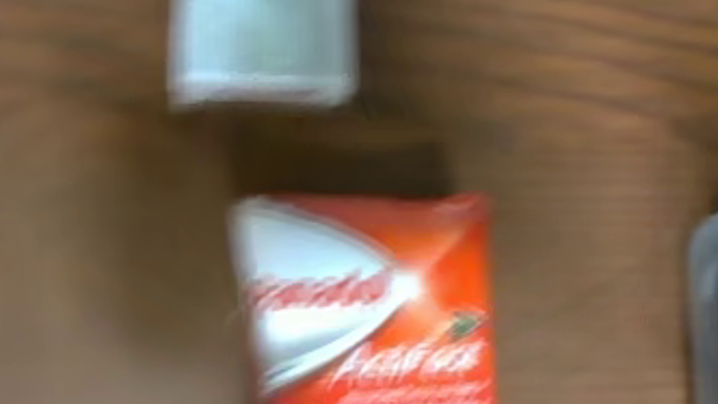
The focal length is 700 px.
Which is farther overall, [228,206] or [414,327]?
[228,206]

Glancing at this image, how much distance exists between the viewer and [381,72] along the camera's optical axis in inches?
9.31

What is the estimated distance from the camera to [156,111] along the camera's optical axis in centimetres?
22.3

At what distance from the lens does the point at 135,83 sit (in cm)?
22.4

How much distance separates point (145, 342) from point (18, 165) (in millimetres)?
67

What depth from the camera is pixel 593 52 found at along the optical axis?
248 mm

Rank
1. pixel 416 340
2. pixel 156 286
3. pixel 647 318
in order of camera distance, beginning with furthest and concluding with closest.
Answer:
1. pixel 647 318
2. pixel 156 286
3. pixel 416 340

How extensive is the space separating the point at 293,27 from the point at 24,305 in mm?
114

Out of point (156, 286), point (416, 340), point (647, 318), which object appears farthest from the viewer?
point (647, 318)

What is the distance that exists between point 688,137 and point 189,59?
0.17m

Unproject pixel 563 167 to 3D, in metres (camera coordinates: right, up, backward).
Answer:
(0.070, 0.012, -0.239)

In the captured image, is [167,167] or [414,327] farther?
[167,167]

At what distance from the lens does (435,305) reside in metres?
0.19

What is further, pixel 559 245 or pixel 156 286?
pixel 559 245

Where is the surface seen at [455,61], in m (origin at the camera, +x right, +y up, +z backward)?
(0.033, 0.047, -0.241)

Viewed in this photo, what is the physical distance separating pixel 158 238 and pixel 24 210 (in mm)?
41

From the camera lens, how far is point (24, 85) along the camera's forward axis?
0.22 m

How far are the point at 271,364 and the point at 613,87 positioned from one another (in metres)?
0.15

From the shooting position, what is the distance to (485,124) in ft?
0.78

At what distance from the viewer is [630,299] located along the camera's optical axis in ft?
0.77

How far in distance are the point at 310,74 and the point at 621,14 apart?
0.403ft

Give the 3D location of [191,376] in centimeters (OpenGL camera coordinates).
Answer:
(-5.1, -5.3, -21.1)

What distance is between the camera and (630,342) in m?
0.23
